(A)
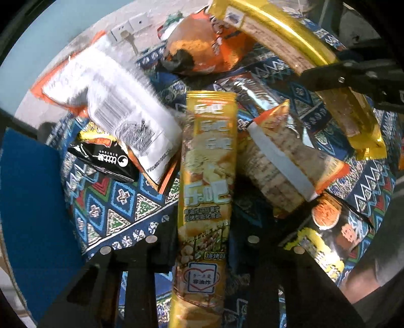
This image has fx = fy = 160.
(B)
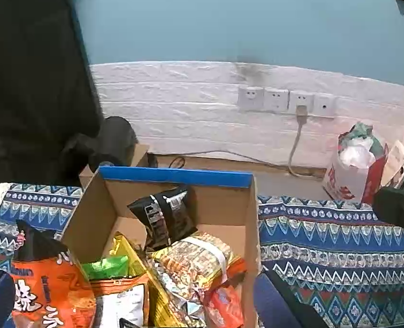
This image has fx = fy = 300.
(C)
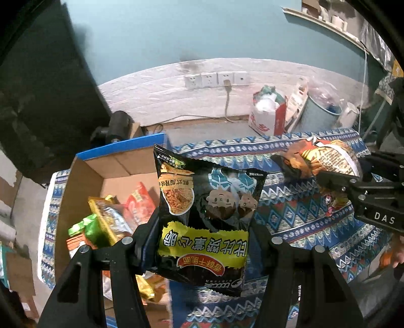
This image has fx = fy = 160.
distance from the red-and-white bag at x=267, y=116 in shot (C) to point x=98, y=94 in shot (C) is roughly 93.4 cm
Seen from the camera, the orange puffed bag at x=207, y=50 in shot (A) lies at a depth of 12.7 cm.
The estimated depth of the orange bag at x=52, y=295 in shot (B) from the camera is 21.9 cm.
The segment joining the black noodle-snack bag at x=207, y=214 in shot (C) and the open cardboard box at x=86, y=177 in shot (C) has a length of 33.0 cm.
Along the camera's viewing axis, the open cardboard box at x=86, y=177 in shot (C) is 28.4 cm out.
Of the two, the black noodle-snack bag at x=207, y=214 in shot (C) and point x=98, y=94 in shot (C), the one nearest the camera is the black noodle-snack bag at x=207, y=214 in shot (C).
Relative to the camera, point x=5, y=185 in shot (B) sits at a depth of 52.0 cm.
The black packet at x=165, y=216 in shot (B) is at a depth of 37.9 cm.
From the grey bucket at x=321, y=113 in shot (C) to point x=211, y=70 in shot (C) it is 61.4 cm.
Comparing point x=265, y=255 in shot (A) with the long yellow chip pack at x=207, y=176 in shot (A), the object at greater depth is the long yellow chip pack at x=207, y=176 in shot (A).
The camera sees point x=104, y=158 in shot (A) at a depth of 12.4 cm.
